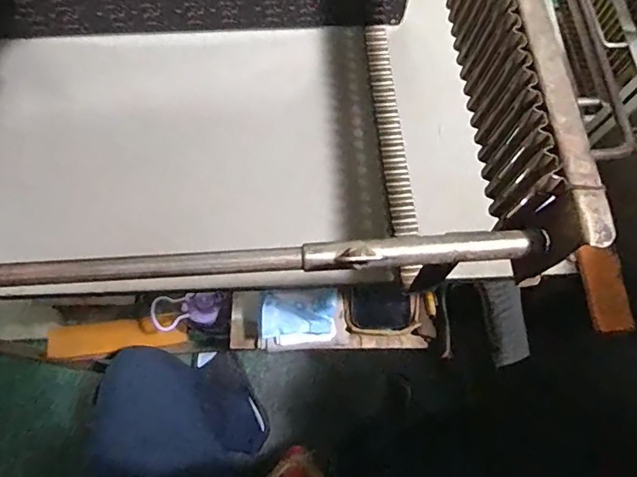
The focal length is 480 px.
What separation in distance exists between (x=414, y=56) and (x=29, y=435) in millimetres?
1236

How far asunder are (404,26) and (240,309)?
436 millimetres

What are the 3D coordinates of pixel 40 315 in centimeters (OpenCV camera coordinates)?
(-53.1, 14.6, 92.5)

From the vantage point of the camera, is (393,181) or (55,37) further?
(55,37)

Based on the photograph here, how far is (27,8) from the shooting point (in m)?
0.497

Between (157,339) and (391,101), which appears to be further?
(157,339)

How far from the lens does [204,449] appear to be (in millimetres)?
884

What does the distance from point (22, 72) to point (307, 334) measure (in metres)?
0.456

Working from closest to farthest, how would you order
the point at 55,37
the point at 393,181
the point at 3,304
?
the point at 393,181
the point at 55,37
the point at 3,304

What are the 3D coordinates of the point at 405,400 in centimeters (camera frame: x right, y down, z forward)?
(19.1, 35.6, 105.6)

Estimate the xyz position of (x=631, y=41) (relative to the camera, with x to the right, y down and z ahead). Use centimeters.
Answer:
(40.7, -25.6, 60.4)

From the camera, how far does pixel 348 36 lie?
535 millimetres

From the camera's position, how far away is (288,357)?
1.229 metres

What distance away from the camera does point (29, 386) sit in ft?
3.877

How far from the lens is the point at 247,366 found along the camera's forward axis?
1193 mm

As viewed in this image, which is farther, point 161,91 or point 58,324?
point 58,324

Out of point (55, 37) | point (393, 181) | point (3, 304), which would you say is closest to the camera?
point (393, 181)

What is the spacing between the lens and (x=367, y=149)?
496 mm

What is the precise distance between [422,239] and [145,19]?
1.412ft

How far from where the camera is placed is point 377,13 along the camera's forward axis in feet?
1.736

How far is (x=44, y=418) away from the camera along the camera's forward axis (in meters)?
1.192

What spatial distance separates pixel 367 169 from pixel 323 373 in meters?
0.883

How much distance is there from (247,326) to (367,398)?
0.563 metres
